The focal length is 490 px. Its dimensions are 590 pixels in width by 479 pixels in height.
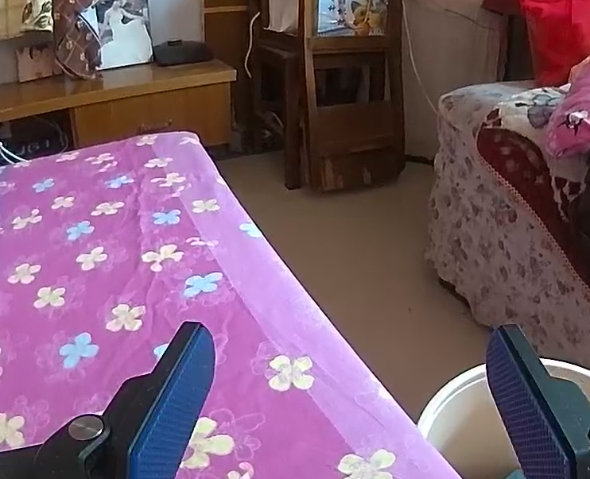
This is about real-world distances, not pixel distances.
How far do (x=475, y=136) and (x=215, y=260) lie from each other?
61.1cm

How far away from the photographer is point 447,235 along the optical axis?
3.589 feet

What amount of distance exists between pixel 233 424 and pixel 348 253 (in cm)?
101.7

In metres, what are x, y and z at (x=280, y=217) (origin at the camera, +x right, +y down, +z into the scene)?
(-0.046, -0.068, 1.511)

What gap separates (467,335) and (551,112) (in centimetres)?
52.2

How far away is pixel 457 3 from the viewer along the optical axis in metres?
1.53

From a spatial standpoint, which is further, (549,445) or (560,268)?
(560,268)

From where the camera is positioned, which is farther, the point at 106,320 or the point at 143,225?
the point at 143,225

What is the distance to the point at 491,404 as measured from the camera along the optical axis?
49.7 centimetres

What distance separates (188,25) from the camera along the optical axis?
169.2cm

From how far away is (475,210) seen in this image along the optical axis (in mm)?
964

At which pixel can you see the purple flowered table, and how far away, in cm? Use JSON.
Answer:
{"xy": [55, 331], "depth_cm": 41.4}

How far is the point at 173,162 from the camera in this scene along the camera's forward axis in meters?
0.75

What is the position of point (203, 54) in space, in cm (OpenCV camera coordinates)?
(-34.3, -66.1, 166.5)

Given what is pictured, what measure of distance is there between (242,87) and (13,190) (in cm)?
129.6

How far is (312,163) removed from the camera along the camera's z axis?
1.55 metres

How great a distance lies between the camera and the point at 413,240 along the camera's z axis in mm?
1377
